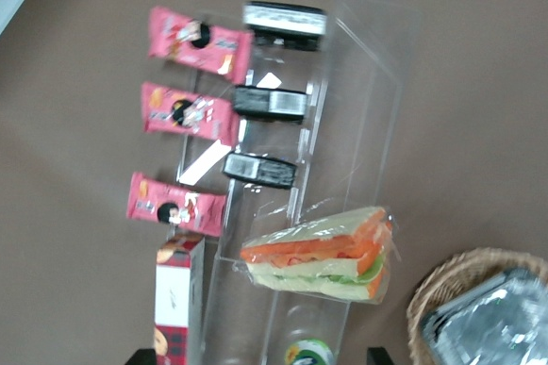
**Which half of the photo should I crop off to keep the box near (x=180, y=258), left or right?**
right

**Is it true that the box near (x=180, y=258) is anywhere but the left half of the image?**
no

